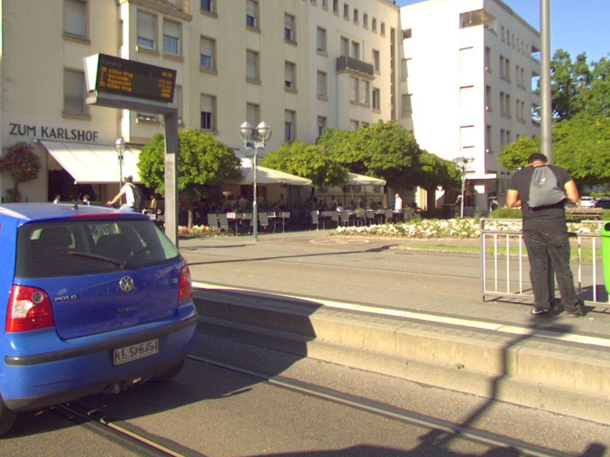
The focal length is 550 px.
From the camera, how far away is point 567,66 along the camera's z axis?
71.7 m

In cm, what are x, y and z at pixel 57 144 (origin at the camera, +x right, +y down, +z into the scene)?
(-1097, -360, 2328)

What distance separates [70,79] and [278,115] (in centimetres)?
1526

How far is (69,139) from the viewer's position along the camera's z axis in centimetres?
2404

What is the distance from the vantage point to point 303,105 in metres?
38.6

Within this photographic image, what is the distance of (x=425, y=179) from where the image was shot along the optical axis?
38.5m

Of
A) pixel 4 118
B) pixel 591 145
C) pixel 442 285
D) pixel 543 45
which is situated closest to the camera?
pixel 543 45

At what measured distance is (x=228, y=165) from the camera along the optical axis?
2194 centimetres

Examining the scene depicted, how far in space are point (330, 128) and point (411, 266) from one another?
31638mm

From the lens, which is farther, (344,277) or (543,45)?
(344,277)

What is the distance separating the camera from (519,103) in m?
54.8

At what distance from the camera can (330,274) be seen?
9076mm

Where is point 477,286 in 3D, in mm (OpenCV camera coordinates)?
(2411, 785, 8066)

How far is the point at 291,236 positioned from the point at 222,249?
1782 cm

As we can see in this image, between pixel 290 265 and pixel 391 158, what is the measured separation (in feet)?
77.8

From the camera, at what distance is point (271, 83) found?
35.7 meters

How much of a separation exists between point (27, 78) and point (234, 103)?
13124 millimetres

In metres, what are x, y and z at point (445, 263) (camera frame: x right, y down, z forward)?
(2.92, 0.71, 11.90)

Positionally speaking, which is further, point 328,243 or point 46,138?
point 46,138

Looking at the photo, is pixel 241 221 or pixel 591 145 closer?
pixel 241 221

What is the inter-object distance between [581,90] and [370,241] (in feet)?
210

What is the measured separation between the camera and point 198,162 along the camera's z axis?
68.5ft

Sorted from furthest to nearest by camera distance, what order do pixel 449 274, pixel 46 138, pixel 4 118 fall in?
pixel 46 138 > pixel 4 118 > pixel 449 274
